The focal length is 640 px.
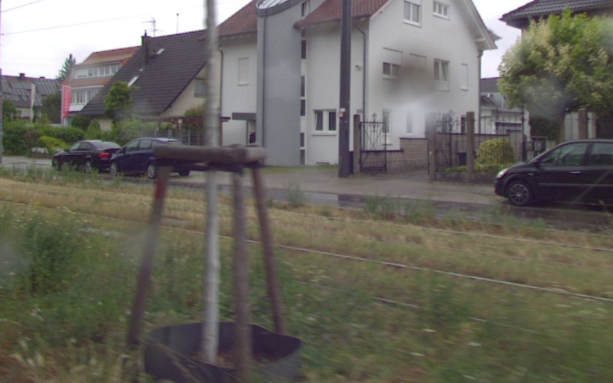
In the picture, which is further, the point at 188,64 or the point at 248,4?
the point at 188,64

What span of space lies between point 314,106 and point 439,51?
26.1ft

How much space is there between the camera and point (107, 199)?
15.0 metres

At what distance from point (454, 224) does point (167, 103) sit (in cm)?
3142

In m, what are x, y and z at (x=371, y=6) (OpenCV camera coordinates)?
(3.02, -8.31, 29.10)

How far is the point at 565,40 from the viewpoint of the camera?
20.3 m

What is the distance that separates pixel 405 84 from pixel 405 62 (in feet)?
3.53

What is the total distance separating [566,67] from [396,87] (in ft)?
40.0

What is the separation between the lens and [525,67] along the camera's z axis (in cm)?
2082

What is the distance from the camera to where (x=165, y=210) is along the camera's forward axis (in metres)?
12.8

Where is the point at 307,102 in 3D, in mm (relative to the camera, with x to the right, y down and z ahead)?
(57, -4344, 32046)

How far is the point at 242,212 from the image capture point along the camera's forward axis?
12.7m

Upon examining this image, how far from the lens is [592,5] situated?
24868 millimetres

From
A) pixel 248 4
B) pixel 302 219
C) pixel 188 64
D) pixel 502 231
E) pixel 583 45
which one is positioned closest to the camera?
pixel 502 231

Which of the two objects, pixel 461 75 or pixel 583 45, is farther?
pixel 461 75

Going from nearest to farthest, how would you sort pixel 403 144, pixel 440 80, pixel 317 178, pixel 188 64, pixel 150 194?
pixel 150 194 → pixel 317 178 → pixel 403 144 → pixel 440 80 → pixel 188 64

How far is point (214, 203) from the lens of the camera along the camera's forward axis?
14789mm

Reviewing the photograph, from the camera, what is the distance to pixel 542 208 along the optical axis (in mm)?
15215

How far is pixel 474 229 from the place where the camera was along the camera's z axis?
36.1 ft

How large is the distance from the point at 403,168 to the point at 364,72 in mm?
5567

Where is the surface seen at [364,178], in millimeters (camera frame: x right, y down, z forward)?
(2141, -463, 23754)

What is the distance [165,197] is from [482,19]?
85.5 ft

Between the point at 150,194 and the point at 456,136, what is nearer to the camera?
the point at 150,194
